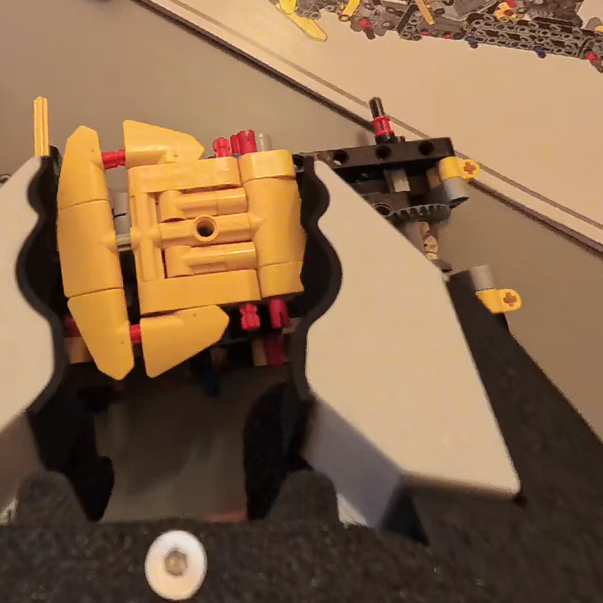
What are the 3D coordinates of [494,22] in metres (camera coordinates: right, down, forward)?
(0.086, -0.129, 0.240)

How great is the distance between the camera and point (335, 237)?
0.105 metres

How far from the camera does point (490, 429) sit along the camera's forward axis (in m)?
0.077

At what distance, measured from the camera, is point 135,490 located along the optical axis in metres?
0.178

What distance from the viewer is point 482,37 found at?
0.237 metres

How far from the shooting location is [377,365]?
0.081 metres

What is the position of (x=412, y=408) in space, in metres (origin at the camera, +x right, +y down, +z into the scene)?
(0.014, 0.013, 0.077)

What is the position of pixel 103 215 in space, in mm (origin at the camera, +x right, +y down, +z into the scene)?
(-52, -22, 124)

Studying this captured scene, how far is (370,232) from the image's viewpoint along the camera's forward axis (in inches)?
4.22

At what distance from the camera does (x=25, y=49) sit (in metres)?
0.191

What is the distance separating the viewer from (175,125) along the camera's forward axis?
20.1 centimetres

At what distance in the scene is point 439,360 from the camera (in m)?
0.084
